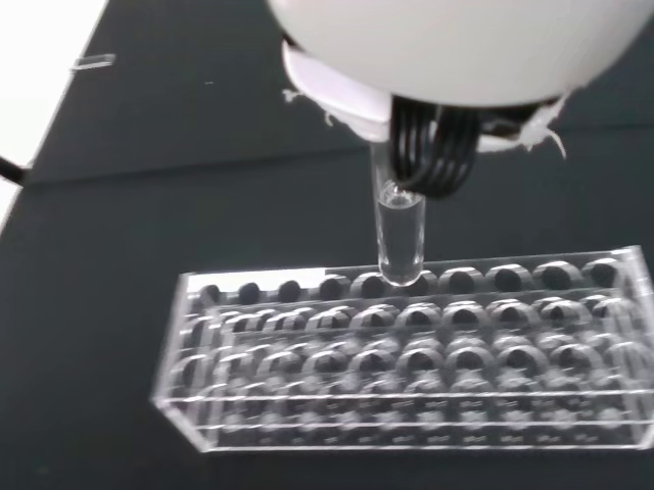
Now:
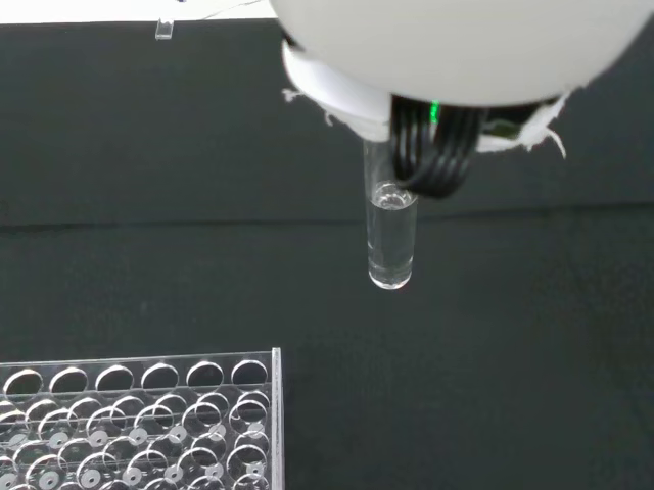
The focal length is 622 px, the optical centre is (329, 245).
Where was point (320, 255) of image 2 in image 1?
[621, 163]
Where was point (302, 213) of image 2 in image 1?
[591, 121]
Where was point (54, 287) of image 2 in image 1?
[349, 208]
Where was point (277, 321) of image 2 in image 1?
[586, 232]
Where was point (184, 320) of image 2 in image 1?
[483, 234]
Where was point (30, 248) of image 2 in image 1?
[319, 174]
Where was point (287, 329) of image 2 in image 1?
[600, 240]
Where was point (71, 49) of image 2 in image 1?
out of view
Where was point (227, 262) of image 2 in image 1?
[516, 176]
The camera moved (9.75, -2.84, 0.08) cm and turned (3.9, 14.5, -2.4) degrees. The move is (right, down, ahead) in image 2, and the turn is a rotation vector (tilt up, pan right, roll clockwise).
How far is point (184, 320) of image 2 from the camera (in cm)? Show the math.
In image 1: (483, 234)
Lens distortion: small
With the camera's turn undone = (483, 234) rotated by (-3.9, -14.5, 2.4) degrees = (322, 279)
Parallax in x = 322 - 184 = 138 px
Pixels from centre = 322 - 329 = -7 px
Depth = (focal length * move right - pixels from centre * move ahead) / parallax = (622 * 9.75 - (-7) * 0.08) / 138 = (6064.5 - (-0.56)) / 138 = 6065.06 / 138 = 43.9 cm
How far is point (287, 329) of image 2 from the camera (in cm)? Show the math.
In image 1: (600, 240)
Lens distortion: small
With the camera's turn undone = (600, 240) rotated by (-3.9, -14.5, 2.4) degrees = (427, 289)
Parallax in x = 427 - 287 = 140 px
Pixels from centre = 427 - 329 = 98 px
Depth = (focal length * move right - pixels from centre * move ahead) / parallax = (622 * 9.75 - 98 * 0.08) / 140 = (6064.5 - 7.84) / 140 = 6056.66 / 140 = 43.3 cm
